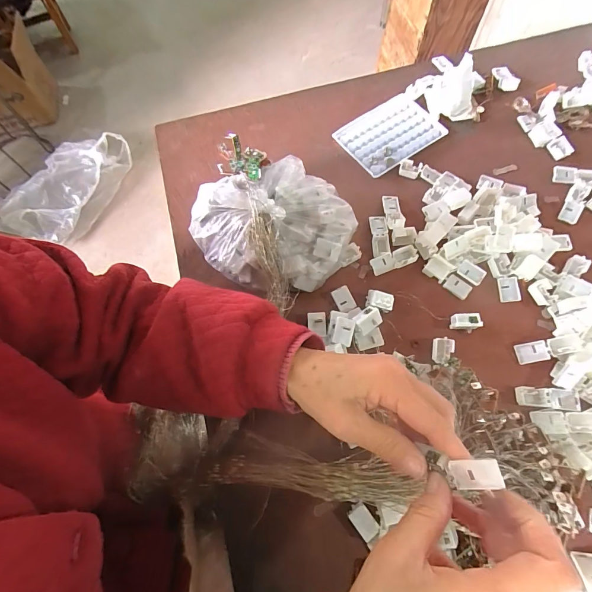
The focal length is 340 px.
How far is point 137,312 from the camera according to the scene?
0.317 m

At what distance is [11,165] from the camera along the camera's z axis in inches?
53.88

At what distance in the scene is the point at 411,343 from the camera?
1.174ft

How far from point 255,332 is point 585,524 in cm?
33.1

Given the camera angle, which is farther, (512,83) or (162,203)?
(162,203)

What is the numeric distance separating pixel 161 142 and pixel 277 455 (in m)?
0.445

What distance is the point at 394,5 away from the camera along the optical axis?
1065 mm

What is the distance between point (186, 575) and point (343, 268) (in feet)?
1.248

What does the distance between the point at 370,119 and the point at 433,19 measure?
77.5cm

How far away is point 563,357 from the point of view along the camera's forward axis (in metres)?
0.338

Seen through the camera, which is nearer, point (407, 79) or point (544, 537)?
point (544, 537)

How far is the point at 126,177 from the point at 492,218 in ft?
4.694

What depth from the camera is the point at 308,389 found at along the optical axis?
24.0 centimetres

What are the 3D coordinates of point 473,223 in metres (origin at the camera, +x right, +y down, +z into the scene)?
(0.207, -0.084, 0.393)

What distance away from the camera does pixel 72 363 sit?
28.3 centimetres

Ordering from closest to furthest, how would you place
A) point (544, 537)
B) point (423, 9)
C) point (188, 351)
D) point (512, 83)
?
1. point (544, 537)
2. point (188, 351)
3. point (512, 83)
4. point (423, 9)

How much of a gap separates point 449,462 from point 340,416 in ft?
0.232

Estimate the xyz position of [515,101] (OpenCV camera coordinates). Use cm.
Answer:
(30.6, -27.2, 47.2)

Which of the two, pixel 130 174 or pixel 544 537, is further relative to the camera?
pixel 130 174

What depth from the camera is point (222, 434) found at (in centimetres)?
31.8

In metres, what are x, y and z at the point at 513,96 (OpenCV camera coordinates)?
(0.307, -0.282, 0.478)

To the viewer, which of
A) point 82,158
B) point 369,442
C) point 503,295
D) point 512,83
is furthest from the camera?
point 82,158

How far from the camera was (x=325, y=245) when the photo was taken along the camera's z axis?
35.3cm
